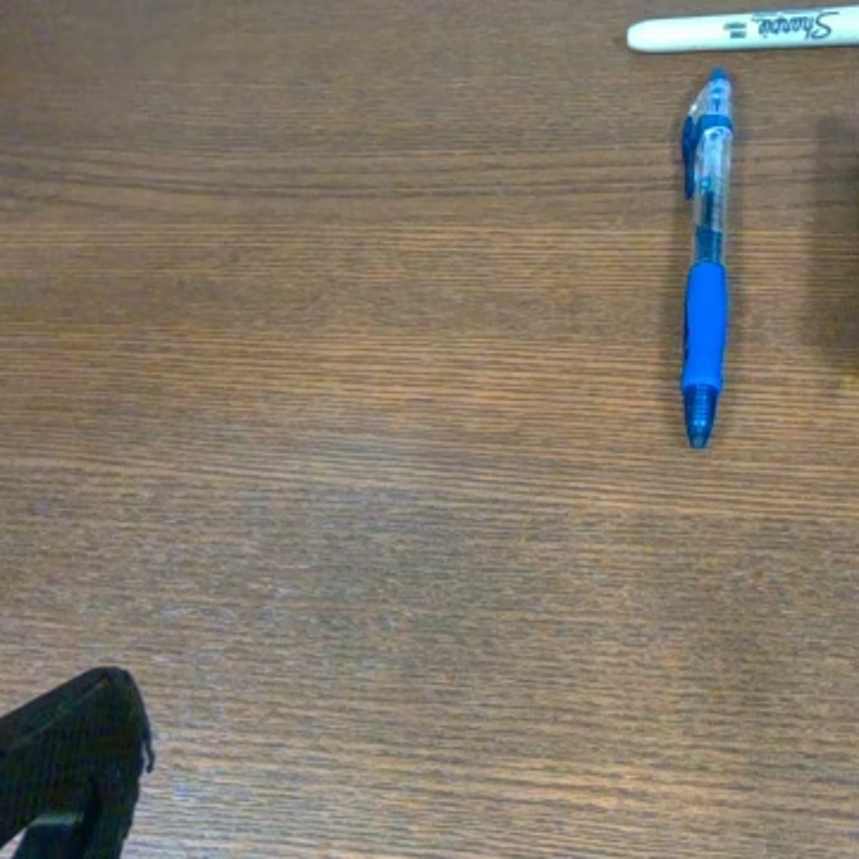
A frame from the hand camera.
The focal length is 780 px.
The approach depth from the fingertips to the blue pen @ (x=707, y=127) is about 19.8 cm.
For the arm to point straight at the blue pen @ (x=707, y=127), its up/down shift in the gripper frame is 5.0 cm up.
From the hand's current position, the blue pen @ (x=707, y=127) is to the right.
